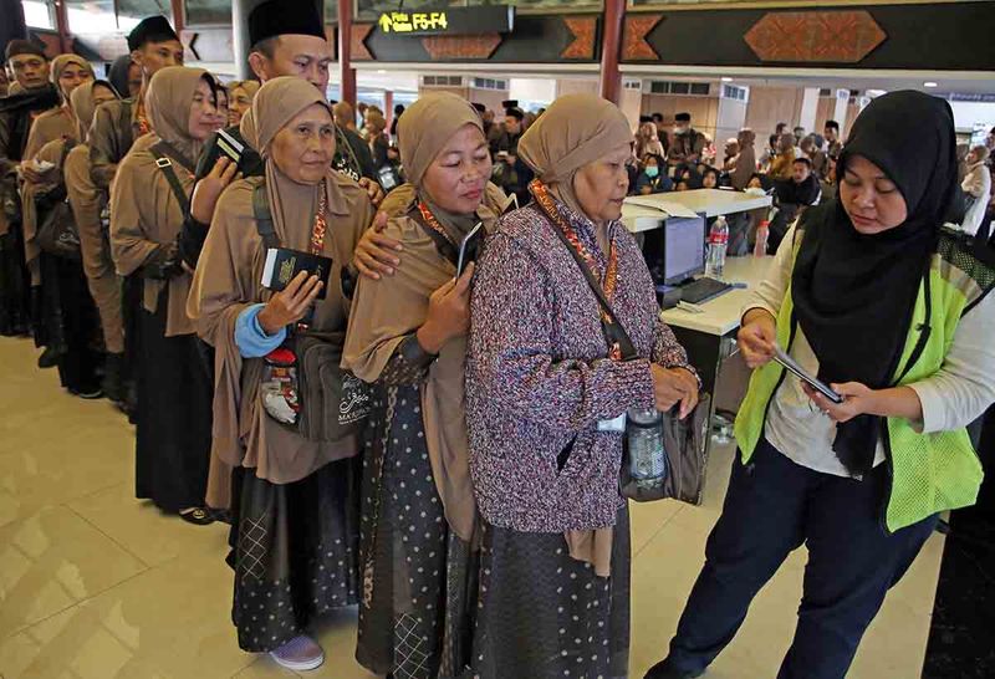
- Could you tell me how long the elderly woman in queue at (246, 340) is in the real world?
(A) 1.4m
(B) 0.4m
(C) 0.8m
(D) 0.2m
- (A) 1.4m
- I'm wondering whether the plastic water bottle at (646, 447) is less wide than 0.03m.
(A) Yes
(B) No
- (B) No
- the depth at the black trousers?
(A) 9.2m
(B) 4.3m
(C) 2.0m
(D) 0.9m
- (C) 2.0m
